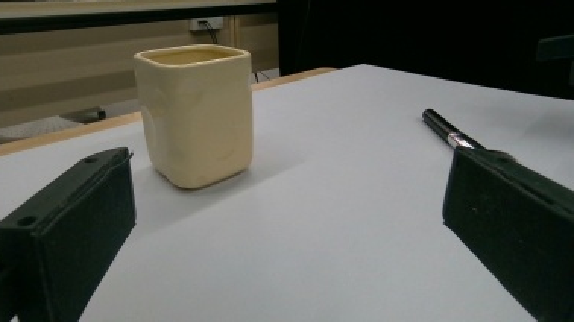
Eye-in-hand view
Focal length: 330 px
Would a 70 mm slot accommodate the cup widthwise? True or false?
False
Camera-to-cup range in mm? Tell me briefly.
Maybe 245 mm.
